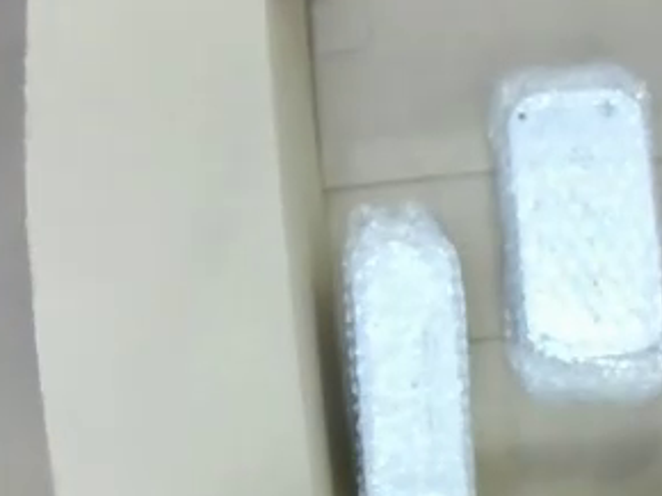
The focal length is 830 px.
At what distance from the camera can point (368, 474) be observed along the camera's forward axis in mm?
374

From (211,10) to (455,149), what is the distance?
0.537 ft

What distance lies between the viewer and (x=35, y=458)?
494mm

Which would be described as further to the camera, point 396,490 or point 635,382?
point 635,382

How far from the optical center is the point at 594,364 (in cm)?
40.6

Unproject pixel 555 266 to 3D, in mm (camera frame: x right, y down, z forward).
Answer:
(112, 8, 403)

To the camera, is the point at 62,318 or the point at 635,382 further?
the point at 635,382

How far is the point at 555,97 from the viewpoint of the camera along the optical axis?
1.358 ft

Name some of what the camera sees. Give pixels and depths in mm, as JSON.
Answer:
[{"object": "open cardboard box", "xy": [167, 243], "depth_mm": 371}]

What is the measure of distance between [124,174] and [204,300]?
70 mm

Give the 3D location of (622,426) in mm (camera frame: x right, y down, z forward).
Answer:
(163, 97, 435)

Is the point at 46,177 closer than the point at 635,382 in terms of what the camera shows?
Yes

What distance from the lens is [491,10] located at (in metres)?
0.48

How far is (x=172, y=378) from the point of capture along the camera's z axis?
0.36m

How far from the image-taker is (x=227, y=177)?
1.229 feet

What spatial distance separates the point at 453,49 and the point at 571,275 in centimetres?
15.9

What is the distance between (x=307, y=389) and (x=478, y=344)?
12.5 cm

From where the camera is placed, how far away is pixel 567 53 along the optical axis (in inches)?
18.36
